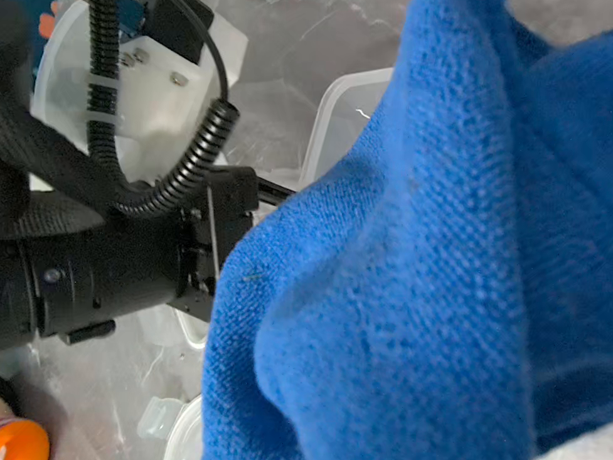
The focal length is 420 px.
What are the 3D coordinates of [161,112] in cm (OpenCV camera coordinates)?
(-6.3, -5.1, 21.1)

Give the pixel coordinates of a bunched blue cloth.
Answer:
(424, 283)

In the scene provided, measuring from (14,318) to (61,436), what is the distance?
46.8 cm

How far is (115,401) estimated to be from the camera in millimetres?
496

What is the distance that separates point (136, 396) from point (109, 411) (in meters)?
0.048

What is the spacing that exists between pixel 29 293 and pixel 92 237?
2.7 centimetres

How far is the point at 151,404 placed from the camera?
0.459 m

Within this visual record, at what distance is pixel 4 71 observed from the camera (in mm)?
129

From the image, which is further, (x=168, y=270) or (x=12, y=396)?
(x=12, y=396)

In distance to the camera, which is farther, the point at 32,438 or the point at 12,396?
the point at 12,396

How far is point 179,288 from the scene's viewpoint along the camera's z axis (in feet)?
0.676

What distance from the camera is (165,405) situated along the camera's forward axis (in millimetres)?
447

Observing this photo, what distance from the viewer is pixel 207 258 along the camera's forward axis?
7.90 inches

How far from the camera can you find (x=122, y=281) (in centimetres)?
18.6

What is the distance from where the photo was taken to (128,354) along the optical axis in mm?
493

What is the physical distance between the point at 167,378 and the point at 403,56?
0.439 metres

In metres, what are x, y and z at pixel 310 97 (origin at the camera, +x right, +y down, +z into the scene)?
(0.008, -0.111, 0.383)
